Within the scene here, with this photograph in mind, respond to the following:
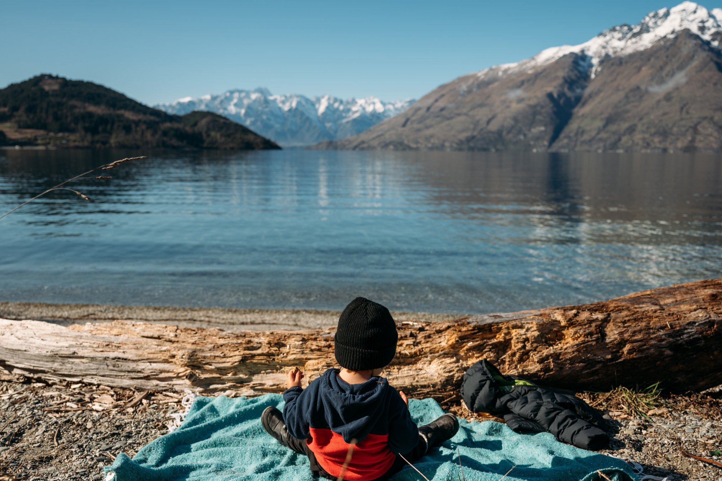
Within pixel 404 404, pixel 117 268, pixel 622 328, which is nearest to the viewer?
pixel 404 404

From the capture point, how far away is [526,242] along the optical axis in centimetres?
2281

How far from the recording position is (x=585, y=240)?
929 inches

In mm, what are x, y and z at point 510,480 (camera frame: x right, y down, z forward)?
(1419, 2274, 4267)

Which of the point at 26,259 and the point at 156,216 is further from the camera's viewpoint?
the point at 156,216

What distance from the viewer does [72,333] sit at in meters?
6.74

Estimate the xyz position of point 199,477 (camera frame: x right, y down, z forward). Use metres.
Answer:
(-1.66, 2.42, 4.52)

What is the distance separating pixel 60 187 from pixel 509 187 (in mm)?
57771

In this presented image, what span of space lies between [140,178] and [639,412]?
2681 inches

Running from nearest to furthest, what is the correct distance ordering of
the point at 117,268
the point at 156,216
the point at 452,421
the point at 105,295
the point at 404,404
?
the point at 404,404 → the point at 452,421 → the point at 105,295 → the point at 117,268 → the point at 156,216

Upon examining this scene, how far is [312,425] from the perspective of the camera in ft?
13.6

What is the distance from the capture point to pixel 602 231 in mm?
26211

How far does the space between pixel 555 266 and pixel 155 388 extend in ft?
52.6

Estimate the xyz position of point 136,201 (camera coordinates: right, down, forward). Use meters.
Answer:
(-19.97, -3.50, 38.41)

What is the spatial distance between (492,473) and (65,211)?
38279 millimetres

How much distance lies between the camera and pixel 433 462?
4733 mm

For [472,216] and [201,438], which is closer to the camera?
[201,438]

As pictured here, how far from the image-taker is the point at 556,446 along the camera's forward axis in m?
5.21

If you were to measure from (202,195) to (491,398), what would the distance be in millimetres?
42571

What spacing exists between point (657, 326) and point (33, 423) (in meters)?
8.65

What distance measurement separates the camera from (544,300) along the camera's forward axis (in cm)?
1437

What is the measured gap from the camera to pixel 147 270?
1724cm
